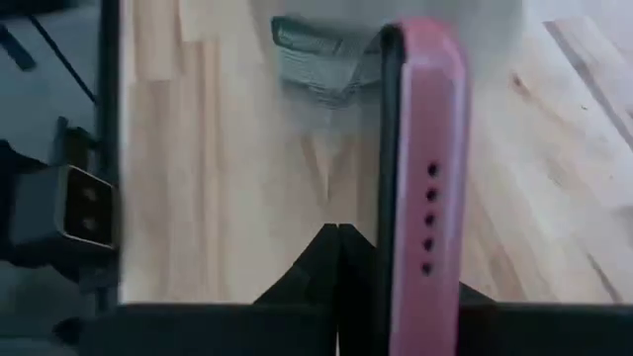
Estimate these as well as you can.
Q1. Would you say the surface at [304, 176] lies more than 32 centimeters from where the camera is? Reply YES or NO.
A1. NO.

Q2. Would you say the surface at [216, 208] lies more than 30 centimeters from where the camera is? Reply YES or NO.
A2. NO.

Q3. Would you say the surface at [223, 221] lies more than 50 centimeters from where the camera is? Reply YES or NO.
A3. NO.

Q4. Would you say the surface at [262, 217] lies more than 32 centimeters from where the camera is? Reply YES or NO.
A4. NO.

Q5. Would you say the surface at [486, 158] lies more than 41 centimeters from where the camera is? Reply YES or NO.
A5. NO.

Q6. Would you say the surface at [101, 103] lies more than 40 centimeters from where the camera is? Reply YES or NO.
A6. NO.

